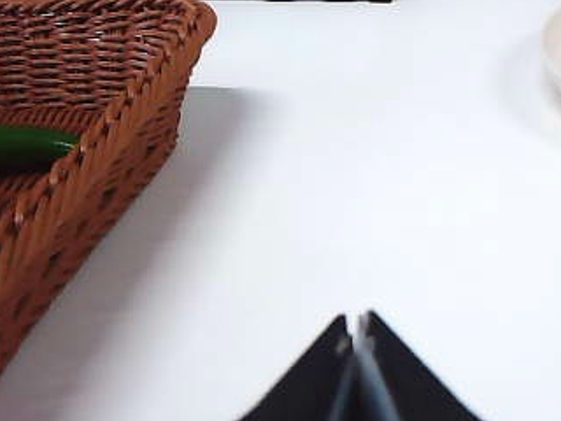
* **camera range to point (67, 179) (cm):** 28
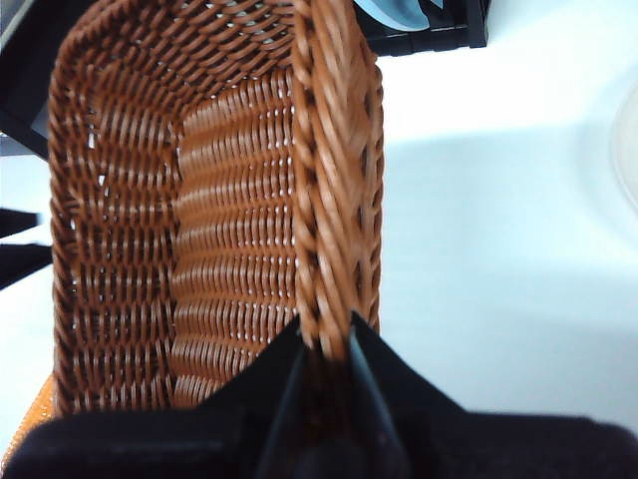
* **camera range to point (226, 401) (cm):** 8
